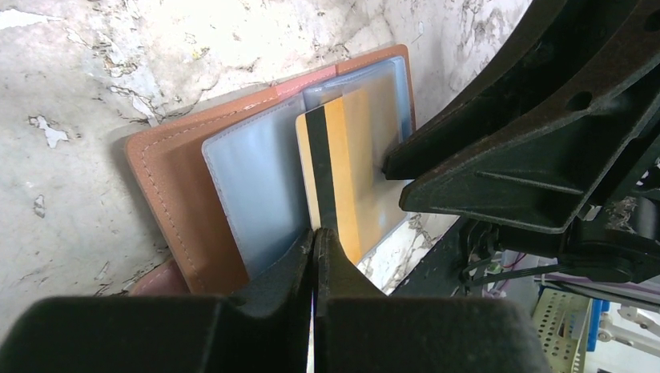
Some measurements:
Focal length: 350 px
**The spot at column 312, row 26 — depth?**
15.3 centimetres

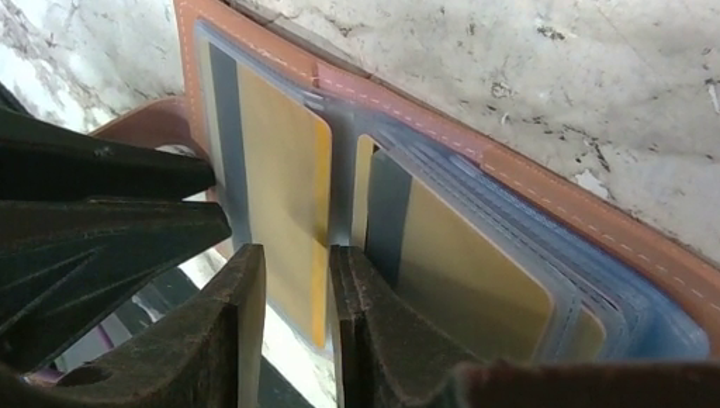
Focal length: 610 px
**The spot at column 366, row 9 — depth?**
12.3 centimetres

